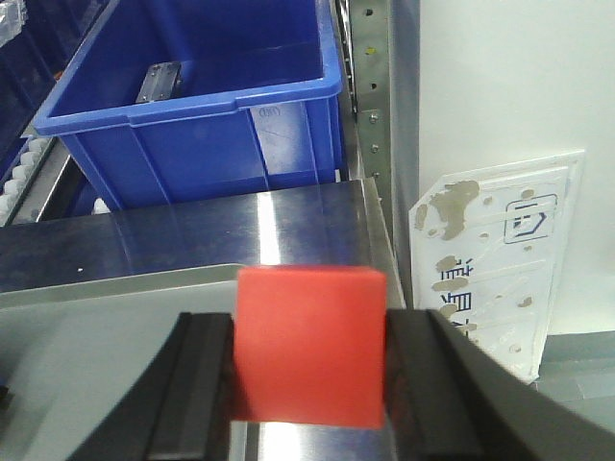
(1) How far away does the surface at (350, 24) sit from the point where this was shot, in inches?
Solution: about 24.3 in
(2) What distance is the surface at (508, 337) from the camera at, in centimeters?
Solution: about 106.2 cm
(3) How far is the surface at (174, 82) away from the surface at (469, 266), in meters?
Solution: about 0.641 m
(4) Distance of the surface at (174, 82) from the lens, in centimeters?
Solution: about 77.5 cm
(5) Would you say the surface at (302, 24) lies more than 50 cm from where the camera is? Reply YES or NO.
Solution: YES
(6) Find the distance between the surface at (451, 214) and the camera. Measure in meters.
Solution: about 0.866 m
